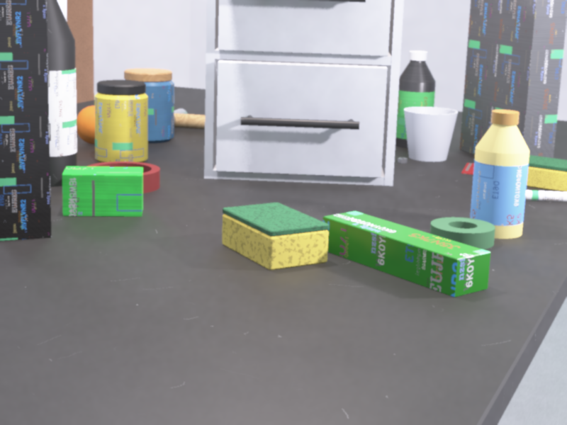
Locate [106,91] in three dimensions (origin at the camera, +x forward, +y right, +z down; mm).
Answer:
(1465, -251, -171)

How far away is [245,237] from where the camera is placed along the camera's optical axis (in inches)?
41.23

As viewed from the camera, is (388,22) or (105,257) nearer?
(105,257)

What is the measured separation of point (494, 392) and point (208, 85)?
0.765 m

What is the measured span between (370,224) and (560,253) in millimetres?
219

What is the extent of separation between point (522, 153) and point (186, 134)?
2.527ft

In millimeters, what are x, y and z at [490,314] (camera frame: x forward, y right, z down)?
(905, 181, 90)

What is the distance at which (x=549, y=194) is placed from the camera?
1.349 m

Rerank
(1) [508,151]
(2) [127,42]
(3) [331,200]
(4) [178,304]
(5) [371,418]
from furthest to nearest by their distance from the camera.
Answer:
1. (2) [127,42]
2. (3) [331,200]
3. (1) [508,151]
4. (4) [178,304]
5. (5) [371,418]

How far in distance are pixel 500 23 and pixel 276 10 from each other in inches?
15.99

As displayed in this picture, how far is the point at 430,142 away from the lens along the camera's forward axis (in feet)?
5.222

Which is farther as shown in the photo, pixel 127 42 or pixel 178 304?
pixel 127 42

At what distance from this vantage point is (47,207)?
3.585 ft

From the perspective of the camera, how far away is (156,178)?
52.86 inches

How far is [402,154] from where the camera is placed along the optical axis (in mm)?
1654

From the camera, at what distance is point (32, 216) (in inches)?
42.88

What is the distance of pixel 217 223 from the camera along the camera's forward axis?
1.186 m
